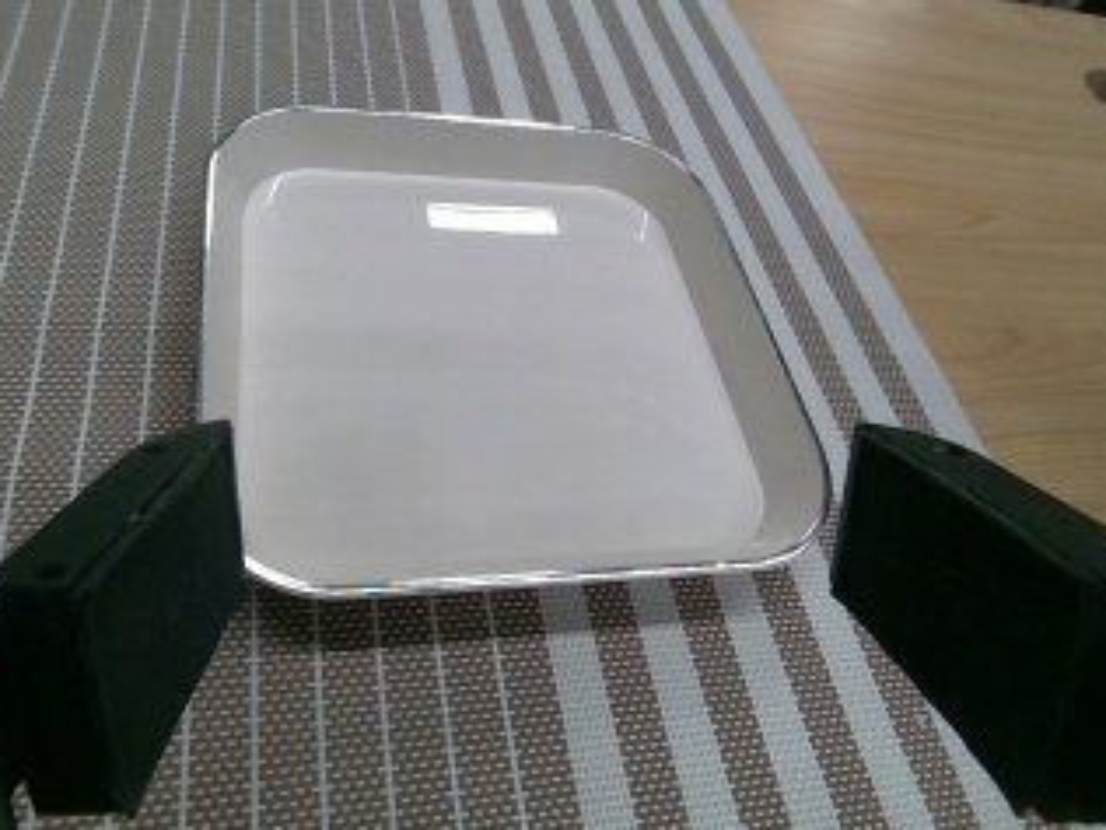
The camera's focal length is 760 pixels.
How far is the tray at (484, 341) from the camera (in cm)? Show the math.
Actual size ≈ 15.4 cm
Edge pixels: (199, 358), (769, 331)
Apparent size = √((769 - 199)² + (358 - 331)²) = 571 px
Depth = focal length · actual size / apparent size = 760 · 15.4 / 571 = 20.5 cm
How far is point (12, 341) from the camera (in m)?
0.18
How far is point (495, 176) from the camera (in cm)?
25.0
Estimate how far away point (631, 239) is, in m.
0.25
